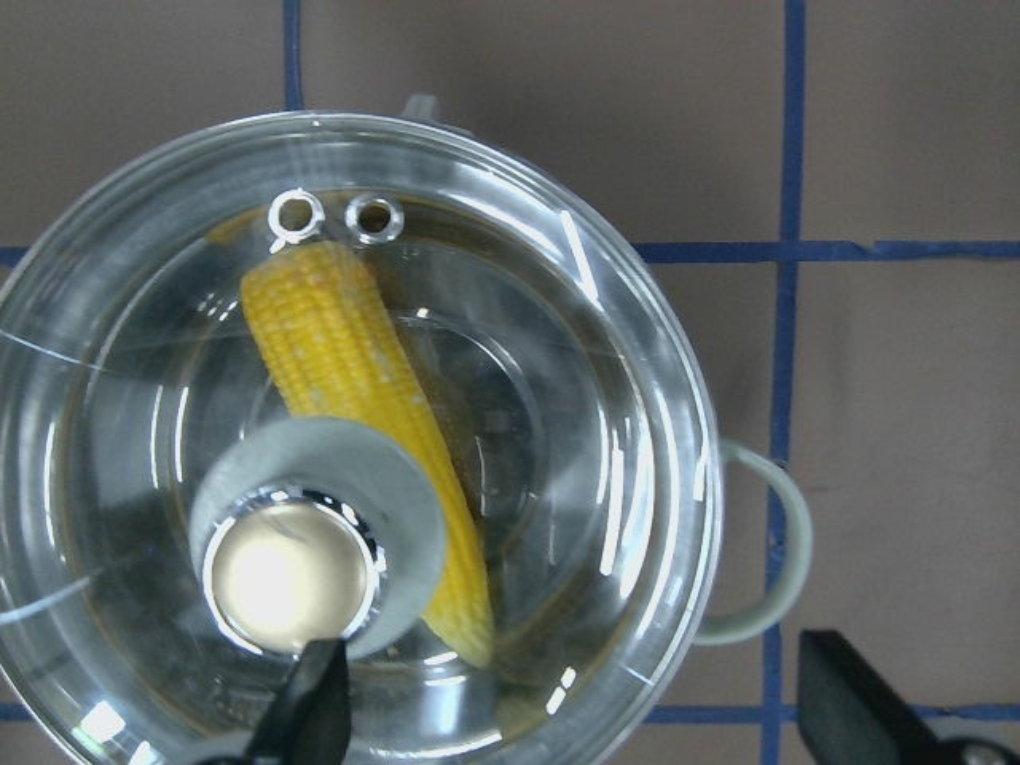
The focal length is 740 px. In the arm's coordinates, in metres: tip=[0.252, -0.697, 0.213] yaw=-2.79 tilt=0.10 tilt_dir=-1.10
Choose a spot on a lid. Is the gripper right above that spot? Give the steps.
Lid: at (544, 346)
Spot straight below the gripper: (546, 506)
Error right in the image ~ 0.001 m
Error up in the image ~ 0.071 m
Image right, in the arm's axes = (cos(yaw), sin(yaw)) = (cos(-2.79), sin(-2.79)) = (-0.939, -0.344)
Image up, in the arm's axes = (-sin(yaw), cos(yaw)) = (0.344, -0.939)
Move = error right * image right + error up * image up = 0.001 * (-0.939, -0.344) + 0.071 * (0.344, -0.939) = (0.023, -0.067) m
Goal = tip + move = (0.252, -0.697) + (0.023, -0.067) = (0.275, -0.764) m
Distance to move = sqrt(0.023**2 + (-0.067)**2) = 0.071 m
Lined up (within 0.02 m)? 0.071 >= 0.02, so no
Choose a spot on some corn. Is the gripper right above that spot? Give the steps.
Corn: at (335, 357)
Spot straight below the gripper: (546, 506)
Error right in the image ~ -0.078 m
Error up in the image ~ 0.067 m
Image right, in the arm's axes = (cos(yaw), sin(yaw)) = (cos(-2.79), sin(-2.79)) = (-0.939, -0.344)
Image up, in the arm's axes = (-sin(yaw), cos(yaw)) = (0.344, -0.939)
Move = error right * image right + error up * image up = -0.078 * (-0.939, -0.344) + 0.067 * (0.344, -0.939) = (0.096, -0.036) m
Goal = tip + move = (0.252, -0.697) + (0.096, -0.036) = (0.348, -0.733) m
Distance to move = sqrt(0.096**2 + (-0.036)**2) = 0.103 m
Lined up (within 0.02 m)? 0.103 >= 0.02, so no
